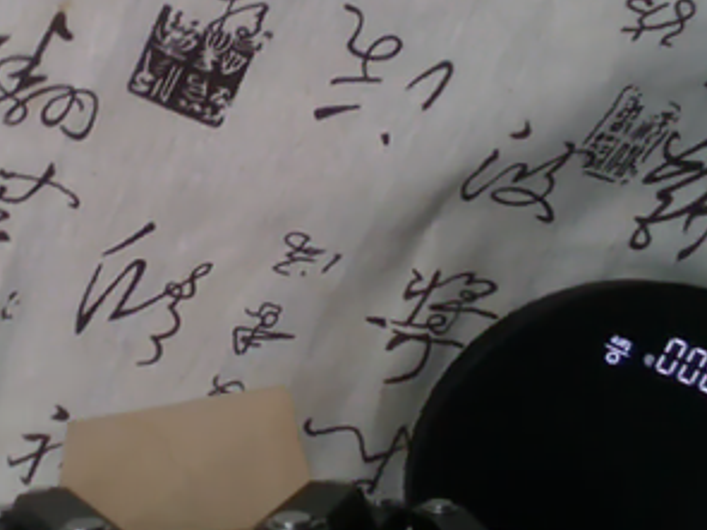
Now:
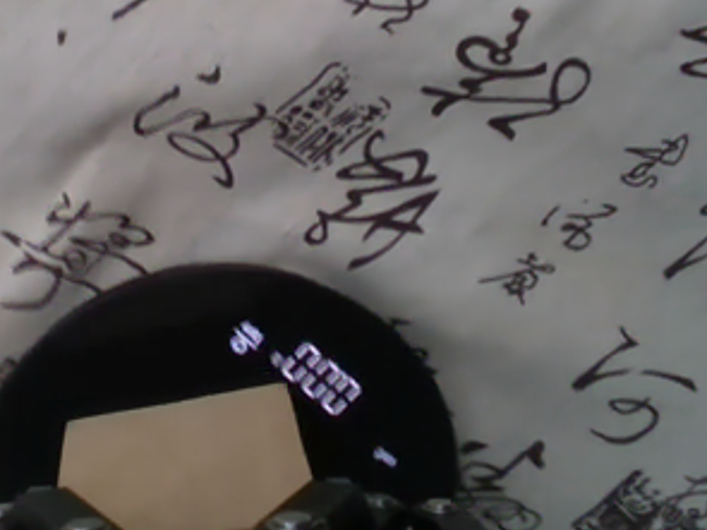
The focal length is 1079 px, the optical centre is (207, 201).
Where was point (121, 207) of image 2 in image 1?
[464, 267]
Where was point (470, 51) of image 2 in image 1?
out of view
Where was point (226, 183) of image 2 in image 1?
[547, 218]
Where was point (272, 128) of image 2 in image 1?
[581, 159]
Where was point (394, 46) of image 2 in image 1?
[675, 56]
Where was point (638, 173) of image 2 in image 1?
out of view
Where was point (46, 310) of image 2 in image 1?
[423, 375]
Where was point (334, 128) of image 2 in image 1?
[634, 142]
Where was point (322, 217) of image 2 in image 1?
[640, 222]
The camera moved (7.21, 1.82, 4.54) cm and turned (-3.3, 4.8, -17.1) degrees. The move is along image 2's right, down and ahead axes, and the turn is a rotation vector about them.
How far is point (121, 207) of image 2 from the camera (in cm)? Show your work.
In image 1: (464, 267)
Lens distortion: small
Corrected for the turn = (464, 267) rotated by (3.3, -4.8, 17.1) degrees = (350, 263)
Disparity in x = 350 - 121 = 229 px
Pixels from centre = 350 - 207 = 143 px
Depth = (focal length * move right - pixels from centre * move ahead) / disparity = (1079 * 7.21 - 143 * 4.54) / 229 = (7779.59 - 649.22) / 229 = 7130.37 / 229 = 31.1 cm
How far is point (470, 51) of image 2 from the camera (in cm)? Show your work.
In image 1: out of view, so can't triangulate
Estimated depth: about 29.6 cm
